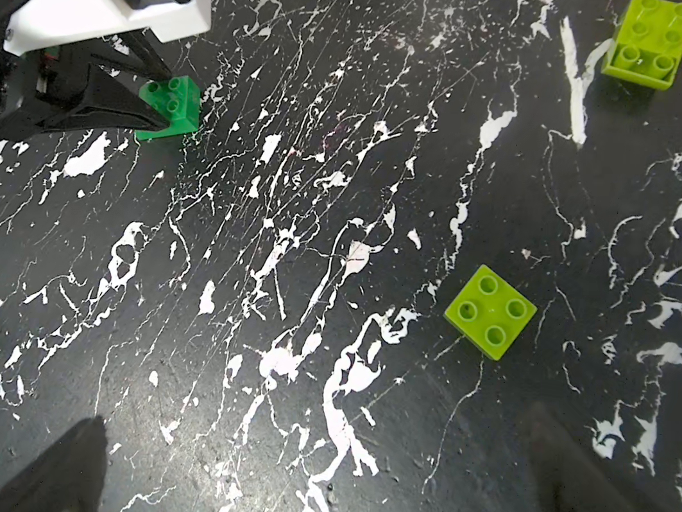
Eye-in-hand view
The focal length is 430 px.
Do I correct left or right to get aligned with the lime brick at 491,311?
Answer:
right
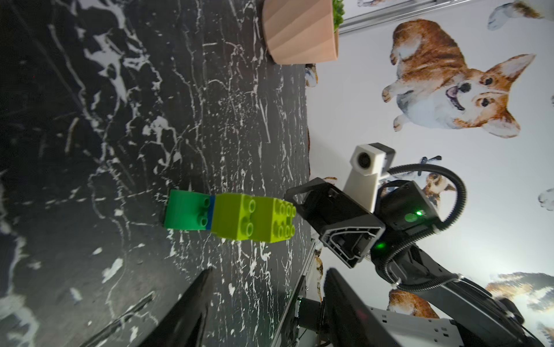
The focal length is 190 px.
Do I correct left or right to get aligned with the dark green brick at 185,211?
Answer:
left
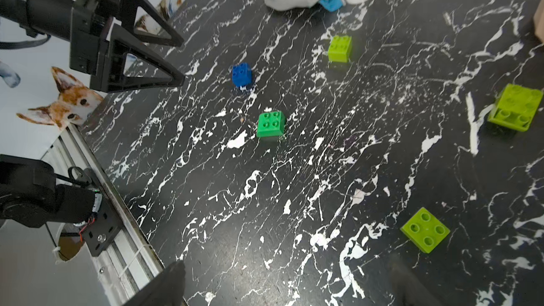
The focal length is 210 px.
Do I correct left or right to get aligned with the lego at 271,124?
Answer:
left
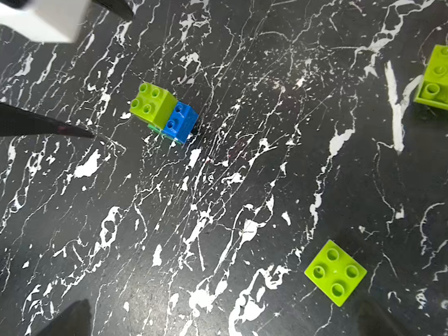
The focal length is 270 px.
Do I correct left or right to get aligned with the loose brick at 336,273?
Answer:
right
